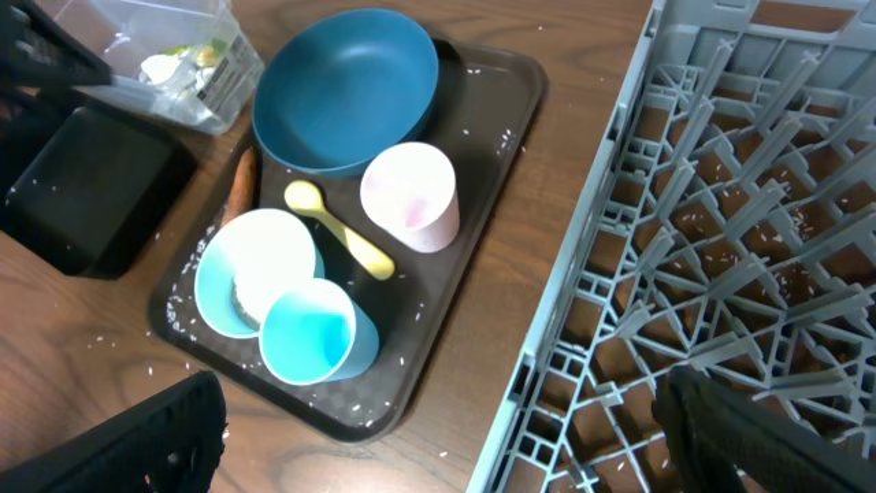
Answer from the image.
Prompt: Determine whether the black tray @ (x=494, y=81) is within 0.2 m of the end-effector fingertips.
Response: no

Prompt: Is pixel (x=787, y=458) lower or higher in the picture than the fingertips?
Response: lower

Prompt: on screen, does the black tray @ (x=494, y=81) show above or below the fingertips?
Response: above

